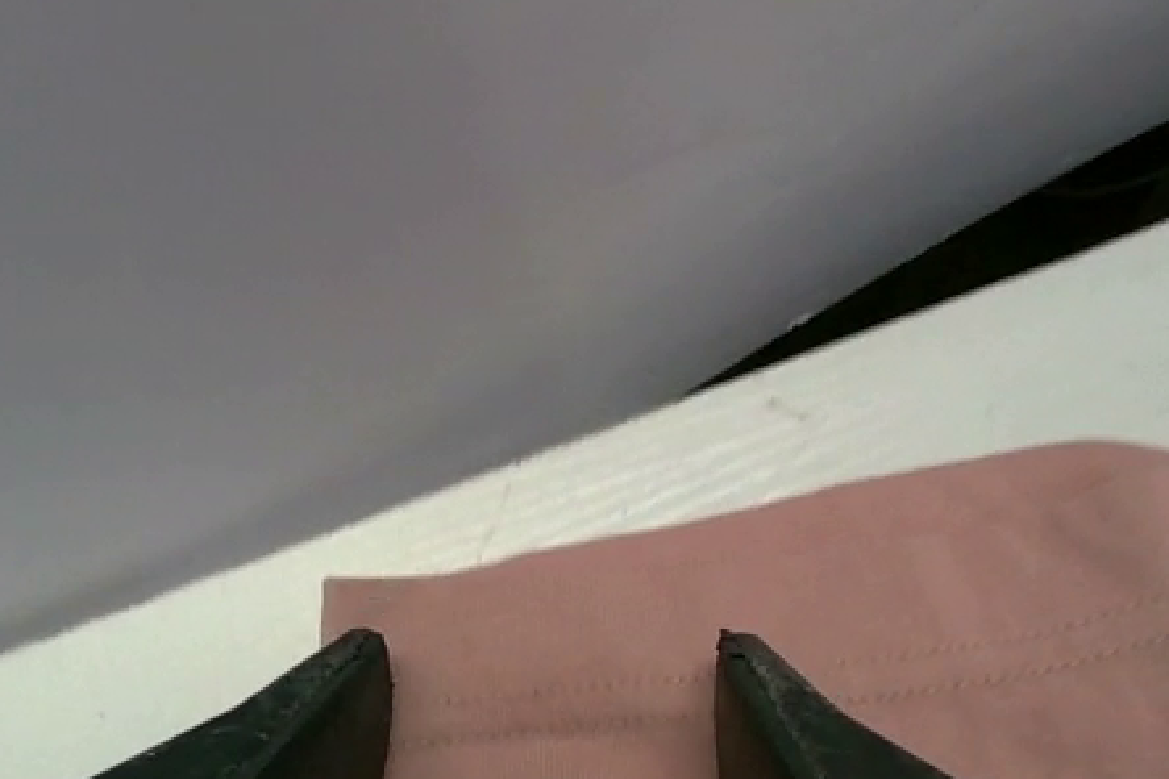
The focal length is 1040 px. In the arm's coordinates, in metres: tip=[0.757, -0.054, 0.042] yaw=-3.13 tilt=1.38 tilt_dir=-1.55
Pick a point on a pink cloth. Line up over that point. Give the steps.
Pink cloth: pixel (1122, 635)
Going straight down, the gripper lands at: (554, 675)
Gap right in the picture: about 0.084 m
Gap up in the picture: about 0.004 m
Picture right, in the arm's axes = (cos(yaw), sin(yaw)) = (cos(-3.13), sin(-3.13)) = (-1.000, -0.012)
Picture up, in the arm's axes = (-sin(yaw), cos(yaw)) = (0.012, -1.000)
Move = gap right * picture right + gap up * picture up = 0.084 * (-1.000, -0.012) + 0.004 * (0.012, -1.000) = (-0.084, -0.005) m
Goal = tip + move = (0.757, -0.054) + (-0.084, -0.005) = (0.673, -0.059) m
Length of the move = sqrt((-0.084)^2 + (-0.005)^2) = 0.084 m
Already lined up (within 0.02 m)? 0.084 >= 0.02, so no
